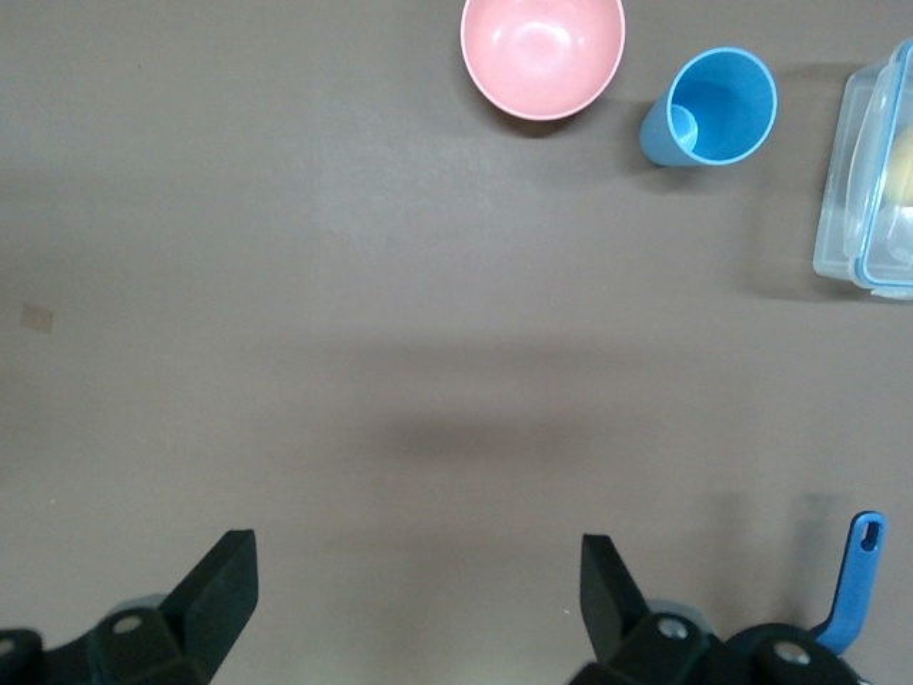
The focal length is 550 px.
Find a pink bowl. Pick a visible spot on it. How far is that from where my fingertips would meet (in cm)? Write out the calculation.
Where the fingertips would meet: at (423, 545), depth ≈ 16.4 cm
Pink bowl: at (539, 57), depth ≈ 48.8 cm
Forward = object depth - fingertip depth = 48.8 - 16.4 = 32.4 cm
Right of the fingertips ≈ 8.2 cm
Down from the fingertips ≈ -31.5 cm
Distance = sqrt(forward^2 + right^2 + down^2) = sqrt(32.4^2 + 8.2^2 + (-31.5)^2) = 45.9 cm
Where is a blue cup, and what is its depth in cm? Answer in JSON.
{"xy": [715, 114], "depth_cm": 47.6}
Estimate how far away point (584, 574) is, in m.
0.143
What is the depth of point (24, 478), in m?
0.565
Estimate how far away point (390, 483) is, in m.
0.568
